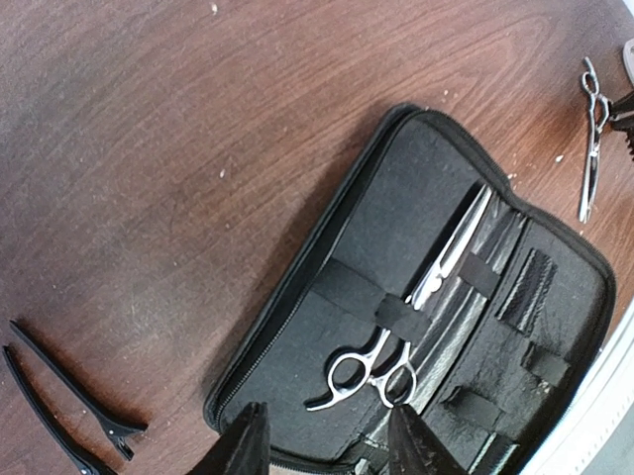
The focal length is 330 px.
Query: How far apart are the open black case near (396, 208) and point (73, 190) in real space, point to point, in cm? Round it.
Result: 19 centimetres
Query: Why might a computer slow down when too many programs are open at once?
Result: The programs compete for limited memory and processor time.
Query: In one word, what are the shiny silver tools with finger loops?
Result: Scissors
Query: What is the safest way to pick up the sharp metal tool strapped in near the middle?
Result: By its handles, blades closed
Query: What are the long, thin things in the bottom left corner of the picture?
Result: They are black hair clips.
